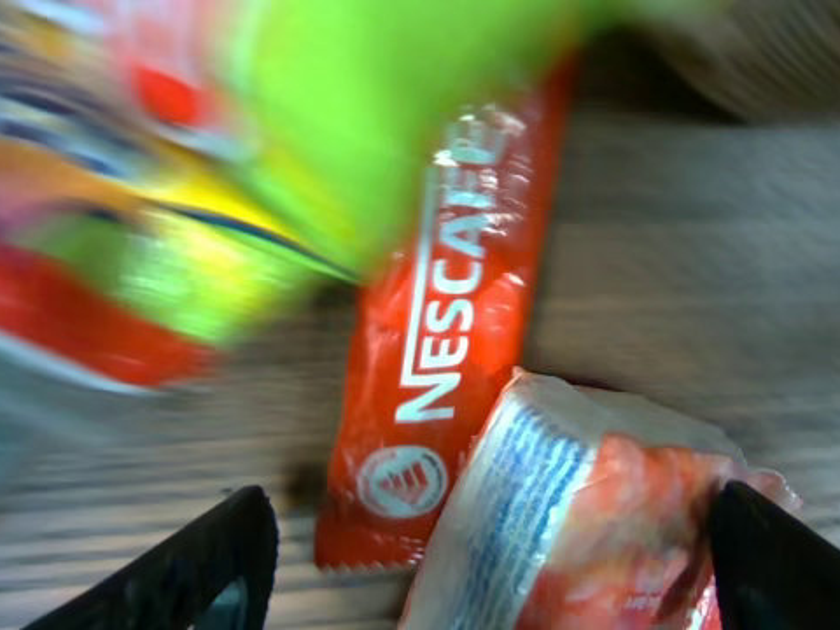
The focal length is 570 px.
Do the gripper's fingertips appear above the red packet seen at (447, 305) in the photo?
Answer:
No.
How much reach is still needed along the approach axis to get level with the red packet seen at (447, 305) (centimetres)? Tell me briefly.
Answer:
About 1.3 cm, forward only.
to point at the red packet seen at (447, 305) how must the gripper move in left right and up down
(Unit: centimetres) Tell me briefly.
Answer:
Roughly 0.7 cm left and 3.3 cm up.
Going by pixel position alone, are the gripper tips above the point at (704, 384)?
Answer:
No.
